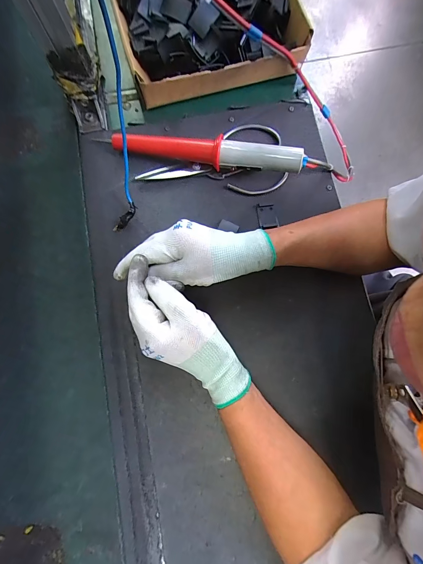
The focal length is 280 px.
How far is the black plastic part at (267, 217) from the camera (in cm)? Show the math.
Opposite edges: (267, 204), (267, 229)
True span ≈ 3.3 cm
Span in pixels = 229 - 204 = 25 px
Distance from the camera = focal length × true span / span in pixels = 280 × 3.3 / 25 = 37.0 cm
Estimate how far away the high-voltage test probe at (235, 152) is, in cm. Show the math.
Opposite edges: (114, 148), (307, 156)
True span ≈ 25.5 cm
Span in pixels = √((307 - 114)² + (156 - 148)²) = 193 px
Distance from the camera = focal length × true span / span in pixels = 280 × 25.5 / 193 = 37.0 cm
